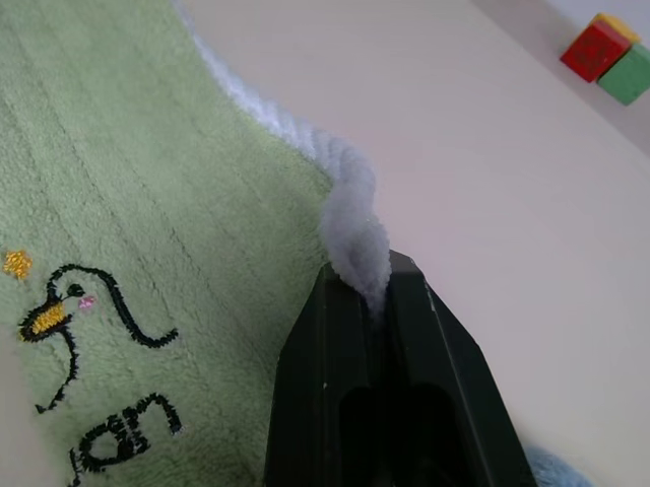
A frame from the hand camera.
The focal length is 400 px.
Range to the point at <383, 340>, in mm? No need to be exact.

Looking through the camera, the point at <383, 340> is about 66 mm away.

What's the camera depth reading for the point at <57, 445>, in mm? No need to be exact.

Looking through the camera, the point at <57, 445> is about 79 mm away.

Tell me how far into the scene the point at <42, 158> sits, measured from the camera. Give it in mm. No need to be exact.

The point at <42, 158> appears at a camera distance of 107 mm.

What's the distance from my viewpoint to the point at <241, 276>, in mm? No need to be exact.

Measured from the camera, the point at <241, 276> is 99 mm away.

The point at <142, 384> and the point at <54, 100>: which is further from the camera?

Of the point at <142, 384> and the point at <54, 100>, the one with the larger depth is the point at <54, 100>.

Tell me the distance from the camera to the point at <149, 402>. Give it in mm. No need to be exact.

From where the picture was taken, the point at <149, 402> is about 84 mm away.

